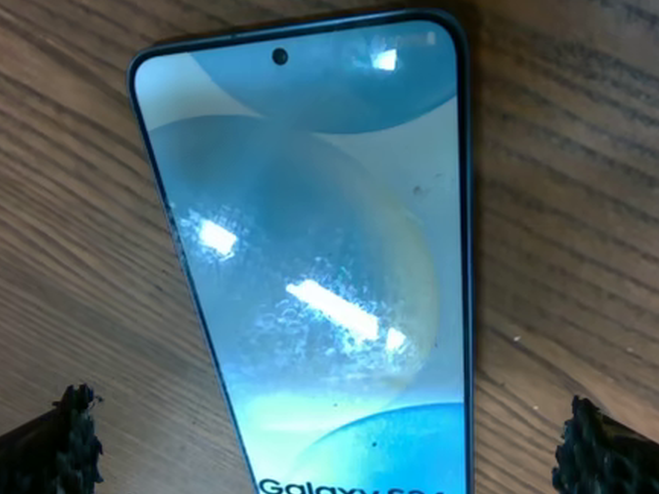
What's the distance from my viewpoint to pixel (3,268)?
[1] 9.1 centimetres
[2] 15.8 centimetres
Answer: [2] 15.8 centimetres
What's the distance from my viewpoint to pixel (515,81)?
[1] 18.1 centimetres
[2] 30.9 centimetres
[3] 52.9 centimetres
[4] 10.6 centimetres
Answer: [4] 10.6 centimetres
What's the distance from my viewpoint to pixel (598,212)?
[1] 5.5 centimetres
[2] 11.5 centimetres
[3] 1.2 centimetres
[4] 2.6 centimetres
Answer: [2] 11.5 centimetres
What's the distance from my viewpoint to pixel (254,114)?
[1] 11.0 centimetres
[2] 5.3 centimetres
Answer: [1] 11.0 centimetres
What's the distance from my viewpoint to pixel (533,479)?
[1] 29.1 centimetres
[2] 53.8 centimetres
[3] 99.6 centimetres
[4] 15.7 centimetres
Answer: [4] 15.7 centimetres
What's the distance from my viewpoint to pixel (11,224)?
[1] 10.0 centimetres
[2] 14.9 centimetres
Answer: [2] 14.9 centimetres
